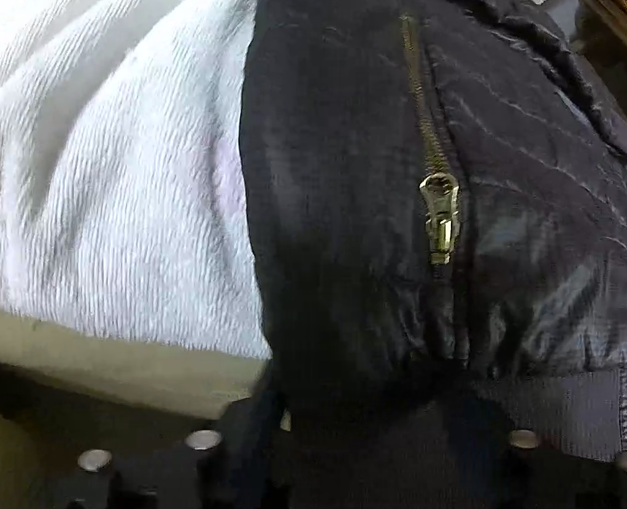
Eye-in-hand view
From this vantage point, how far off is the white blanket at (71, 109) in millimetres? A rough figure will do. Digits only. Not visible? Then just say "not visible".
82
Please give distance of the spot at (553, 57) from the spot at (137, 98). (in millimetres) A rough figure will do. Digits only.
346
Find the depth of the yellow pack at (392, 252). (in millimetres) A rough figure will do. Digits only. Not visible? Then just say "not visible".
not visible
